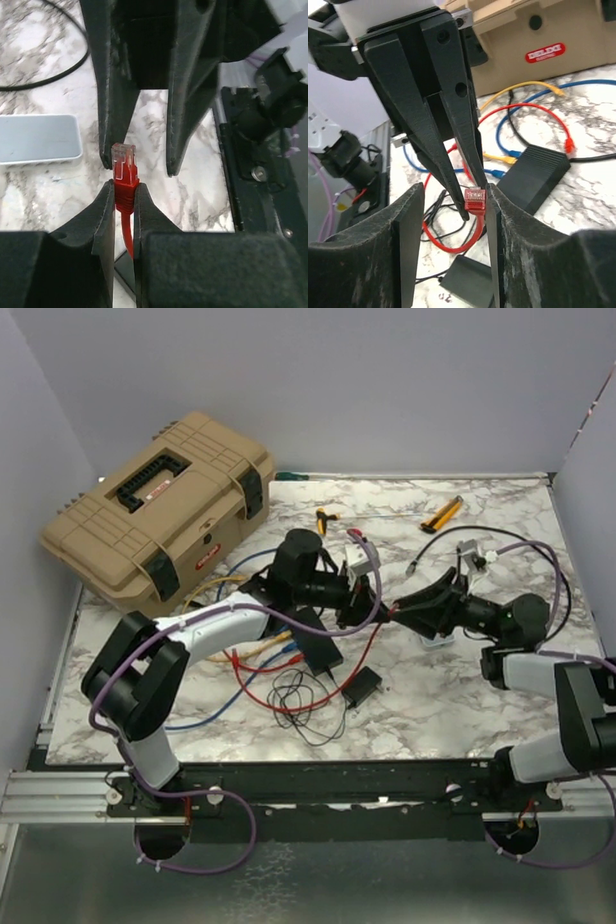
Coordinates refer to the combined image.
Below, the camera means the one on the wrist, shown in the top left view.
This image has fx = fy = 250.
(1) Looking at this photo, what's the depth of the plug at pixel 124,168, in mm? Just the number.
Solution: 133
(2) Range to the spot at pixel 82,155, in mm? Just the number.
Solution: 336
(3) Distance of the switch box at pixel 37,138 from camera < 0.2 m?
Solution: no
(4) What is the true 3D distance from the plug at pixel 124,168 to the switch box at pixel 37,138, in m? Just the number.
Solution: 0.213
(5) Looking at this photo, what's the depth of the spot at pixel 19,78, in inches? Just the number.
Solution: 14.2
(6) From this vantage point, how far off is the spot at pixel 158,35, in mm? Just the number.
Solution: 157
